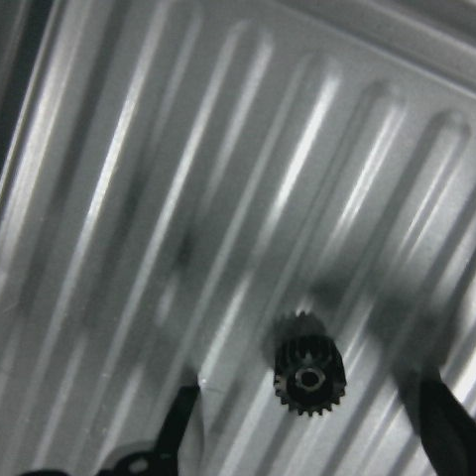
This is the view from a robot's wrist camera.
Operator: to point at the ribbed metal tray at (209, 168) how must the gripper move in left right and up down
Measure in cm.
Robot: 3.1 centimetres left and 8.1 centimetres up
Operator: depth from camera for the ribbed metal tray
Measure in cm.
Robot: approximately 13.1 centimetres
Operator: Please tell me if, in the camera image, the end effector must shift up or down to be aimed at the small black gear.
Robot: up
